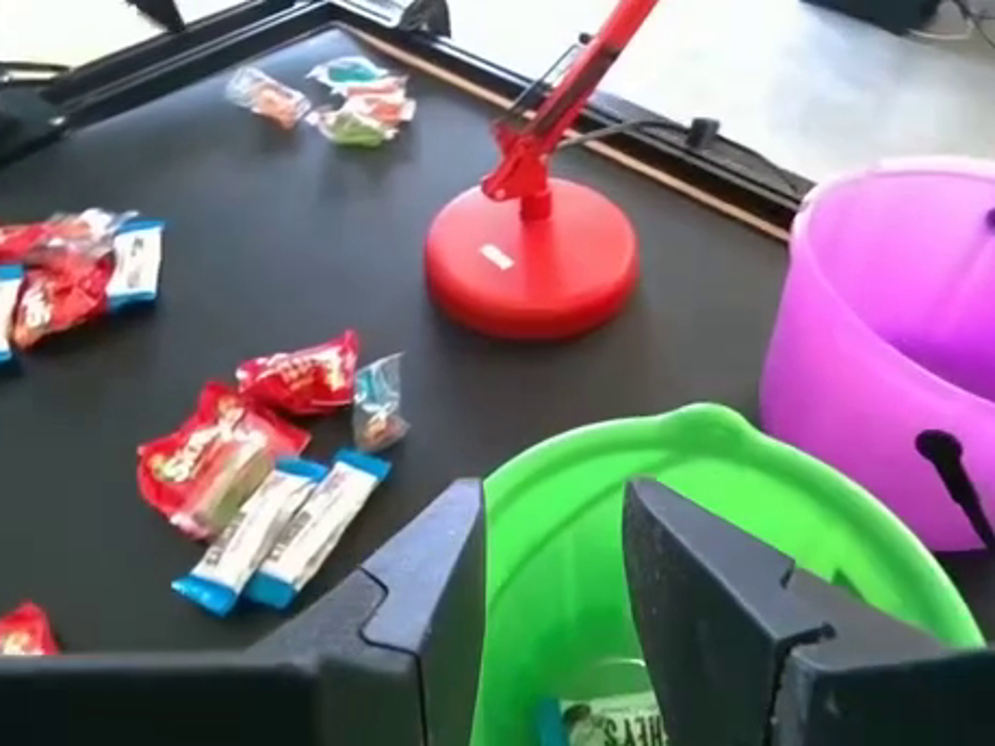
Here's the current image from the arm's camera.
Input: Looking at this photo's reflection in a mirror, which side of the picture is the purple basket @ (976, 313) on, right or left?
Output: Left.
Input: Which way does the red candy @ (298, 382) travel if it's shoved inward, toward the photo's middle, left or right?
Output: Right.
